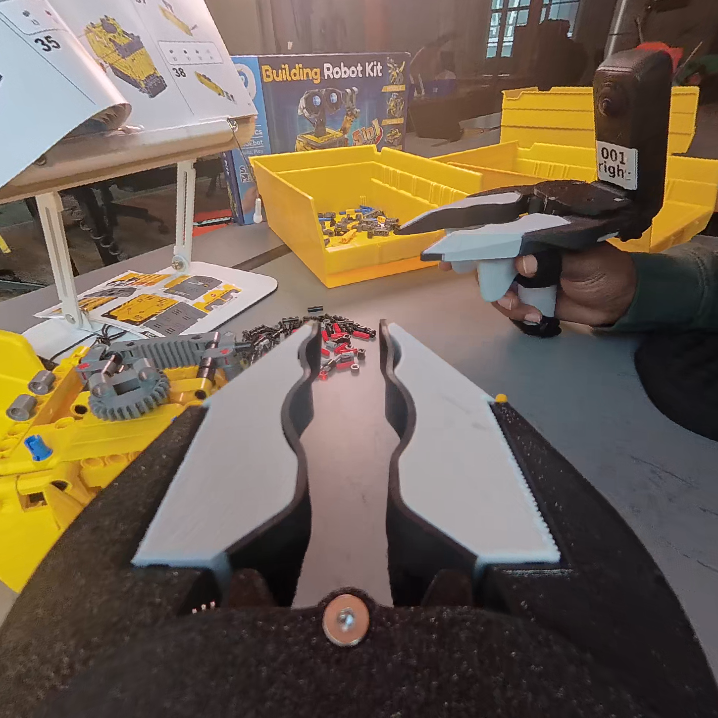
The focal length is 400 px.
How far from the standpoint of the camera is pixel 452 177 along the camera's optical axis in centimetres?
51.3

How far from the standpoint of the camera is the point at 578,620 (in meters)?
0.055

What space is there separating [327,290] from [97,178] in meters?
0.233

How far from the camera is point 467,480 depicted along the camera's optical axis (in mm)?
76

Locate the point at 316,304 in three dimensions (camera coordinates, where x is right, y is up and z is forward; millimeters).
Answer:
(-46, 59, 434)

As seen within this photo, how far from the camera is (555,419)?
0.284 metres

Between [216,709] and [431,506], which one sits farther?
[431,506]

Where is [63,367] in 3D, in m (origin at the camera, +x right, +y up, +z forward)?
(-0.137, -0.004, 0.184)

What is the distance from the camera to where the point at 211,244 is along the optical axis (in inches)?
23.53

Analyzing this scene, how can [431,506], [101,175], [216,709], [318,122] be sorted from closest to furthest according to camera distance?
[216,709]
[431,506]
[101,175]
[318,122]

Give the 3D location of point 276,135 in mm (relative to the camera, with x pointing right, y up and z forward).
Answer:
(-126, 343, 618)

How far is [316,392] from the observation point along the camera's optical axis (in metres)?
0.315

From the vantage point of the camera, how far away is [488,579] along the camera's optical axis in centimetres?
6.2

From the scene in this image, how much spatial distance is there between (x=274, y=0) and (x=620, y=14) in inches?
214.79

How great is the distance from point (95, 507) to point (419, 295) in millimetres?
405

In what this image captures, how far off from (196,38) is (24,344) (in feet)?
1.145

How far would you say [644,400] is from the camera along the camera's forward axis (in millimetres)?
297

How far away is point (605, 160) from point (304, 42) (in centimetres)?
54.0

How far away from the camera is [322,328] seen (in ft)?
1.273

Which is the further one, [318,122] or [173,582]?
[318,122]

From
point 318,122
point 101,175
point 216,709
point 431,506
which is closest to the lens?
point 216,709

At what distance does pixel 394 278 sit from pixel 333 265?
8.9 centimetres
